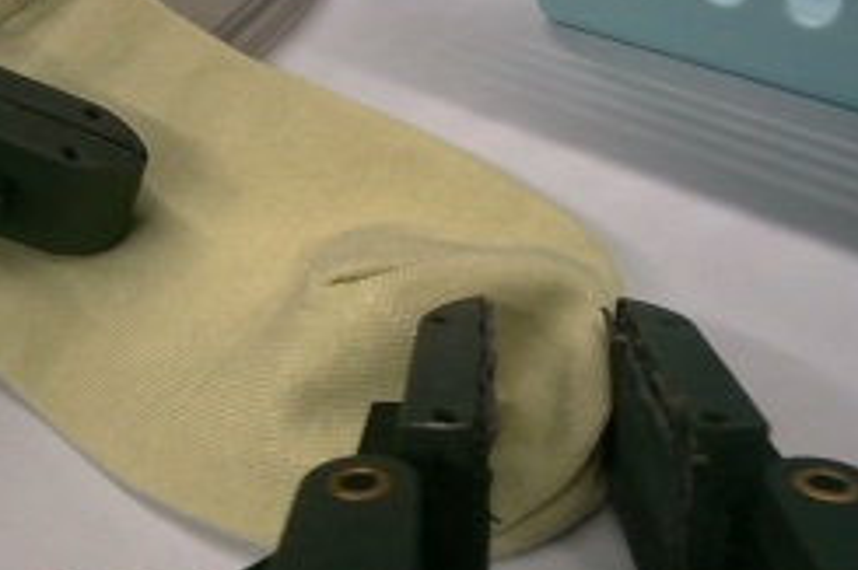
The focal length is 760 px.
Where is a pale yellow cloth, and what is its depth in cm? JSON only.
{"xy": [201, 347], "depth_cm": 11.4}
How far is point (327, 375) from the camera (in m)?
0.096
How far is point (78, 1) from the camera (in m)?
0.165
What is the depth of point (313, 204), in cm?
13.2
